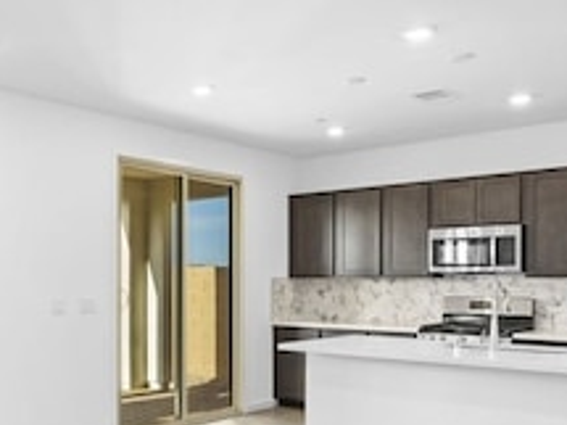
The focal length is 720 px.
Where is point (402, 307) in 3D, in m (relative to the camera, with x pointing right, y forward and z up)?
(1.12, 7.77, -0.99)

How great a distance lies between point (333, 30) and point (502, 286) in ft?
12.8

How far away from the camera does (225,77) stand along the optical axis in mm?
4973

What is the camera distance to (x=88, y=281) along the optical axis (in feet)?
17.9

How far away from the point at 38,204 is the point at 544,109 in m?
4.05

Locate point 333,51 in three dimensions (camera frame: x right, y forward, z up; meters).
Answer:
(0.24, 4.58, 0.93)

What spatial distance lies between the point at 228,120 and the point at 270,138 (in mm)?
958

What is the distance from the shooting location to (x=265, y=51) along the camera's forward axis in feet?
14.7

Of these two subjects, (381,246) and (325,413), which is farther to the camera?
(381,246)

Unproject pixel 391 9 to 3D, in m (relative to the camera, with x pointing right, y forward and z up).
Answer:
(0.48, 3.96, 0.99)

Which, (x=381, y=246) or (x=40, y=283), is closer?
(x=40, y=283)

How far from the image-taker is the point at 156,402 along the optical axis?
6660 millimetres

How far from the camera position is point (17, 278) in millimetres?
4848

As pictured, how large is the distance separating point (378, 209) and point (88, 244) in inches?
129

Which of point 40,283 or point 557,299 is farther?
point 557,299

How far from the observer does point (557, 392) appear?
448 centimetres

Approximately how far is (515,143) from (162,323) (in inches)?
139

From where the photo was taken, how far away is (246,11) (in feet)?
12.6

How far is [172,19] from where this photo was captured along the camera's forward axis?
12.6 feet

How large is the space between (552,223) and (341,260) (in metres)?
1.91

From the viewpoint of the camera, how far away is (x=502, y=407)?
4640mm
